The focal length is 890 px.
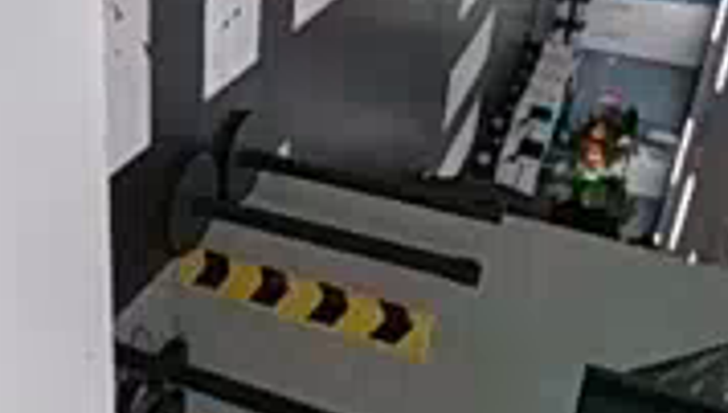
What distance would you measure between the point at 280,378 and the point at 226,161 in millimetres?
707

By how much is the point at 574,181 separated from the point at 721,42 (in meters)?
3.875

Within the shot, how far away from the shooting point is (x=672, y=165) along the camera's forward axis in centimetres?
1408.2

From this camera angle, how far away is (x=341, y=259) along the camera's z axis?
2.840m

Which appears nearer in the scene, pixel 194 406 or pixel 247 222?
pixel 247 222

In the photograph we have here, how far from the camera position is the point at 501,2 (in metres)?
9.018

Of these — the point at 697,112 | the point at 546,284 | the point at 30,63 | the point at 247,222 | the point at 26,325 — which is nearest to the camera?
the point at 30,63

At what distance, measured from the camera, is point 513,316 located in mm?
2754

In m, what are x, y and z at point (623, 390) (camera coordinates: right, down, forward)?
(0.463, 0.332, 1.737)

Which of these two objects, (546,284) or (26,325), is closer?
(26,325)

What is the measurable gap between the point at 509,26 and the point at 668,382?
8.648 meters

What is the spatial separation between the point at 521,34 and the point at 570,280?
9.166 metres

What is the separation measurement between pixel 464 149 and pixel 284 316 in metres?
6.429

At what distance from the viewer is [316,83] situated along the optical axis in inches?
146.10

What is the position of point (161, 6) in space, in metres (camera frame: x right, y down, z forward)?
(-0.523, -0.519, 2.223)

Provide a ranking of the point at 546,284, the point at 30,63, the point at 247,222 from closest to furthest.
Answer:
1. the point at 30,63
2. the point at 247,222
3. the point at 546,284

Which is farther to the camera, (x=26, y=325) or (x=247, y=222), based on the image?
(x=247, y=222)

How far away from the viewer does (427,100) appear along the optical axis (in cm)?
630.6

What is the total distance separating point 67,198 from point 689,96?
46.874 feet

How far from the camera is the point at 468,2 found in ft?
22.895

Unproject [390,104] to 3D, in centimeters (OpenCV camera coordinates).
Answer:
(14.0, -59.3, 515.7)

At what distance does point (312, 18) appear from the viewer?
342.5 centimetres

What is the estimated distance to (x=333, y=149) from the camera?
420.2 cm
